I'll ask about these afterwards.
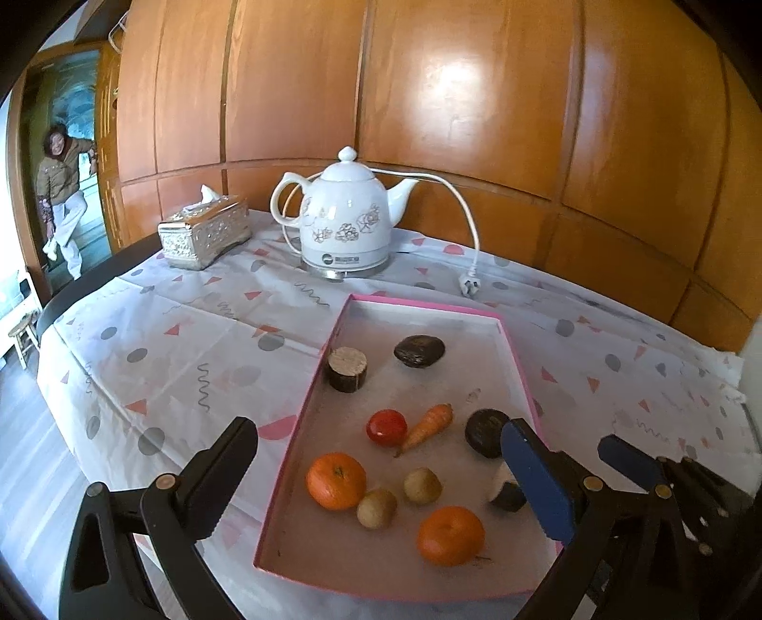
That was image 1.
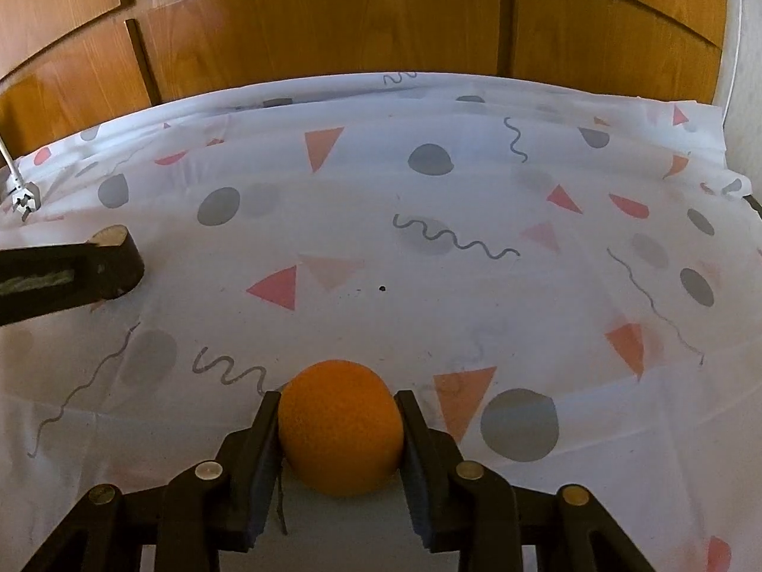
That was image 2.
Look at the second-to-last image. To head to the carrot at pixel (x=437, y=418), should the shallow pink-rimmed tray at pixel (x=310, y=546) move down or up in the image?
up
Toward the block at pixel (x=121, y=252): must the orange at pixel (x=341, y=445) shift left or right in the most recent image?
left
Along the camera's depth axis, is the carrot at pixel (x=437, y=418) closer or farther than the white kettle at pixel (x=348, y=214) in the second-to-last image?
closer
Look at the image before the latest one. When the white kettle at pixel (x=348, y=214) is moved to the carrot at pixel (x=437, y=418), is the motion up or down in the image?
down
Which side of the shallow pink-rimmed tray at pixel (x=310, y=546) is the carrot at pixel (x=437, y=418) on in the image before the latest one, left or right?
right
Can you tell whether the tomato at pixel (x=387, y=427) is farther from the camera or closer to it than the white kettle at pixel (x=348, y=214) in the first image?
closer
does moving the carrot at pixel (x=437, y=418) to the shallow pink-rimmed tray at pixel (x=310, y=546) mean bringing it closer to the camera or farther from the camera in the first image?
closer
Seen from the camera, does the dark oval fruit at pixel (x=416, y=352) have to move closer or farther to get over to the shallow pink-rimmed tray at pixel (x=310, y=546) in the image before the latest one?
closer
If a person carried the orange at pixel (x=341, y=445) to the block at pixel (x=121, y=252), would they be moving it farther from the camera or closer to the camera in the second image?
farther
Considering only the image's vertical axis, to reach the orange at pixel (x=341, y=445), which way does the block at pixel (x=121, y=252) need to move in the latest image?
down
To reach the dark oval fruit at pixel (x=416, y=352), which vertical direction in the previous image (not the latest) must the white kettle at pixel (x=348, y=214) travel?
down
